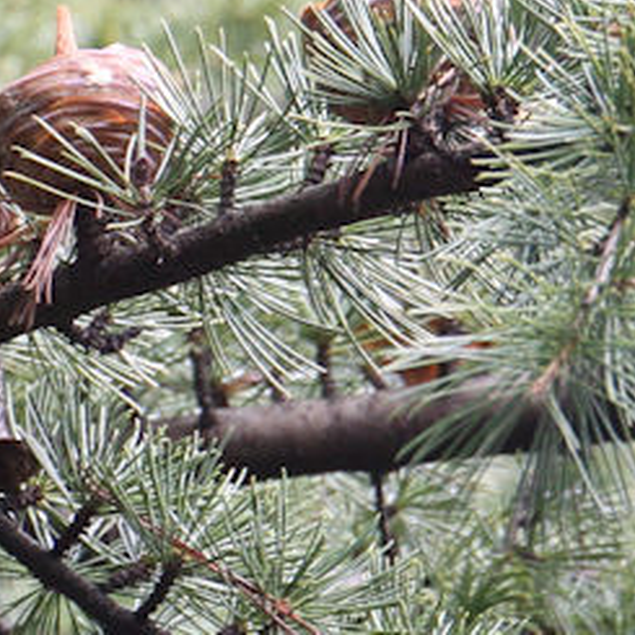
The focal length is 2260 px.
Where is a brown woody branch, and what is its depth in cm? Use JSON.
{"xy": [361, 428], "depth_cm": 78.8}
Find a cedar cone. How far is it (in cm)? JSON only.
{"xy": [68, 112], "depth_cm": 60.9}
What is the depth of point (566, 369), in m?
0.534
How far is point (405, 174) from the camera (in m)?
0.581
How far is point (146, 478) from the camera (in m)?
0.642
